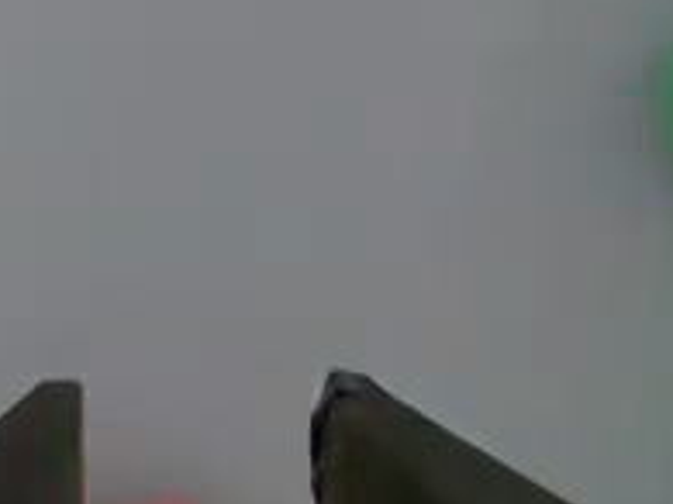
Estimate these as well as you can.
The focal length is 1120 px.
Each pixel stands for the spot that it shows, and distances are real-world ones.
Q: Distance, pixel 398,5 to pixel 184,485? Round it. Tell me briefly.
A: The 3D distance between pixel 398,5 and pixel 184,485 comes to 0.11 meters.
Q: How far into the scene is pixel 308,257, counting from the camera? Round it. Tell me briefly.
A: The depth at pixel 308,257 is 0.24 meters.
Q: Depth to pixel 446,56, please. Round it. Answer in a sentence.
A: From where the picture was taken, pixel 446,56 is about 0.24 meters away.
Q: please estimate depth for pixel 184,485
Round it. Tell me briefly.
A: Pixel 184,485 appears at a camera distance of 0.24 meters.
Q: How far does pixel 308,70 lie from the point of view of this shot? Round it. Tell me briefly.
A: The picture puts pixel 308,70 at a depth of 0.23 meters.
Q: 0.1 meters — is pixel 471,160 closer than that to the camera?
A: No
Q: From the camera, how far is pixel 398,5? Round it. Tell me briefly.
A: From the lens, pixel 398,5 is about 0.23 meters away.
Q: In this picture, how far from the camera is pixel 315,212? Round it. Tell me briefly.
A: Pixel 315,212 has a depth from the camera of 0.24 meters.
